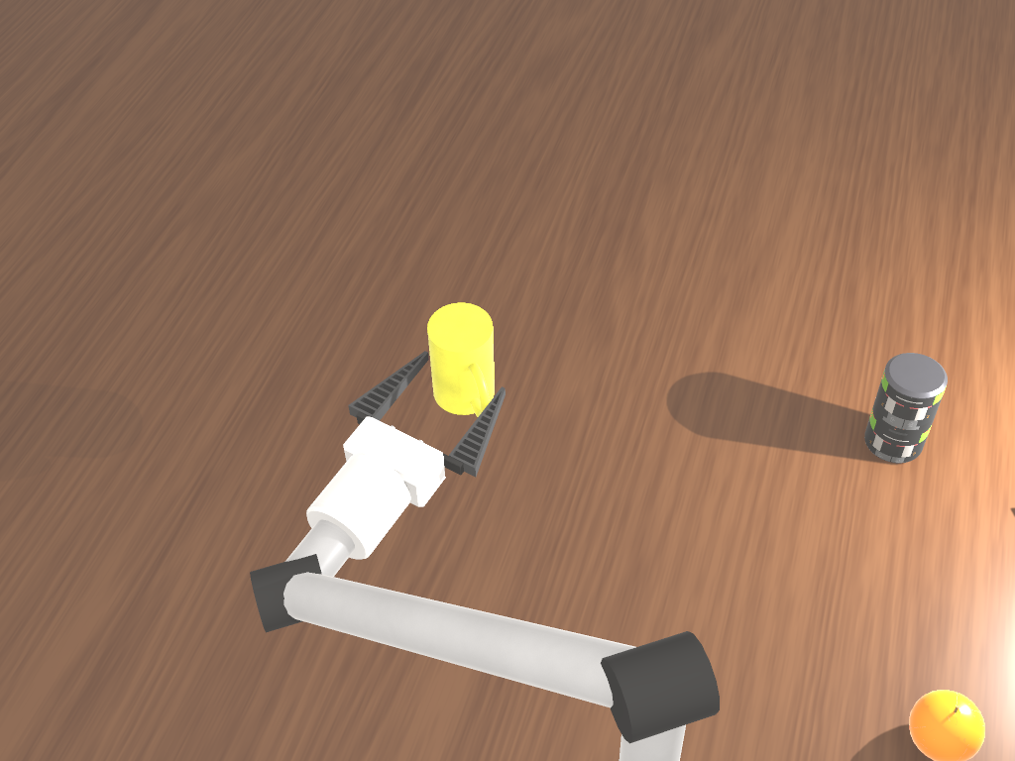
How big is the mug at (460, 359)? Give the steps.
Real size: about 12.2 cm
Edge pixels: (459, 303), (462, 414)
Size in pixels = sqrt((462 - 459)^2 + (414 - 303)^2) = 111 px
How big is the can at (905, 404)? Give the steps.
Real size: about 13.1 cm
Edge pixels: (887, 461), (922, 354)
Size in pixels = sqrt((922 - 887)^2 + (461 - 354)^2) = 113 px
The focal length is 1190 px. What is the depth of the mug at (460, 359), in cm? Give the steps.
Distance = focal length * real size / size in pixels = 1190 * 12.2 / 111 = 130.8 cm
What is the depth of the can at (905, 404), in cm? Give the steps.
Distance = focal length * real size / size in pixels = 1190 * 13.1 / 113 = 138.0 cm
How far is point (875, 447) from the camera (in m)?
1.36
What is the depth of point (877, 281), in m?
1.56
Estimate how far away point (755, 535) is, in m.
1.31
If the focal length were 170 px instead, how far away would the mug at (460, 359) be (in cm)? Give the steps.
Distance = focal length * real size / size in pixels = 170 * 12.2 / 111 = 18.7 cm
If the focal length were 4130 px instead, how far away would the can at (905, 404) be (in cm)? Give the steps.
Distance = focal length * real size / size in pixels = 4130 * 13.1 / 113 = 478.8 cm
